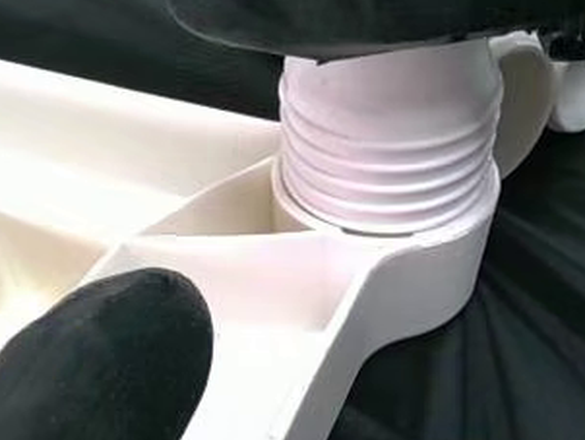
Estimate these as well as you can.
what is distance of the surface at x=535, y=74 to the camera
(A) 18.6cm
(B) 31.0cm
-> A
In three-dimensional space, how far apart are the surface at x=361, y=49 and the surface at x=545, y=258?
(A) 9.4cm
(B) 19.7cm
(C) 4.5cm
(D) 41.4cm
-> A
Give an estimate of the distance between the surface at x=361, y=86 and the surface at x=22, y=0.
(A) 13.1cm
(B) 22.3cm
(C) 7.6cm
(D) 38.1cm
-> B
Identify the one closer to the camera: the surface at x=545, y=258 or the surface at x=361, y=49.
(A) the surface at x=361, y=49
(B) the surface at x=545, y=258
-> A
What depth would a depth sensor at the camera report for the surface at x=53, y=332?
(A) 14.8cm
(B) 4.0cm
(C) 7.7cm
(D) 2.1cm
-> C
